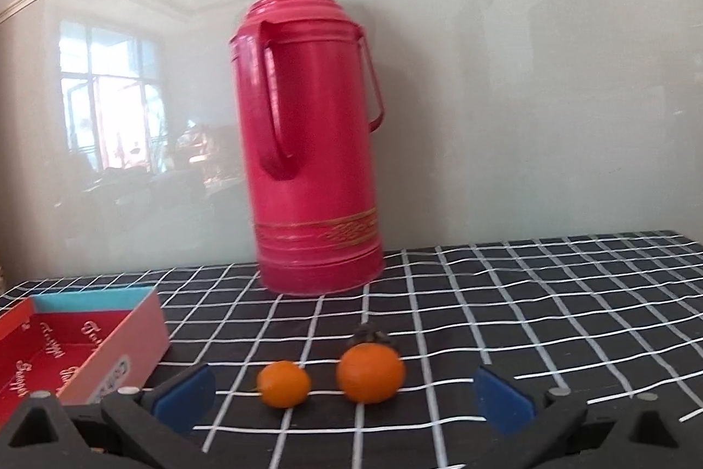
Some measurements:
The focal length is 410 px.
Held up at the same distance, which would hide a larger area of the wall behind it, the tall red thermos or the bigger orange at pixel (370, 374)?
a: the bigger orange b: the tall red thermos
b
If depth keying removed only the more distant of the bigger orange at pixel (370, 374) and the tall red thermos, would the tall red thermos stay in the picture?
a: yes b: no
b
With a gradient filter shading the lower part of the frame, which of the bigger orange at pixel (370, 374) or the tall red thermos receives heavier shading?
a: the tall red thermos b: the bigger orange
b
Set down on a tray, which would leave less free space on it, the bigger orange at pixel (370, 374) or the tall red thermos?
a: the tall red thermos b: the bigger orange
a
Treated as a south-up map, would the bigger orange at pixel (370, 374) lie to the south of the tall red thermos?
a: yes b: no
b
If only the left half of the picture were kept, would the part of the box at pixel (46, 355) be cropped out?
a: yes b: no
b
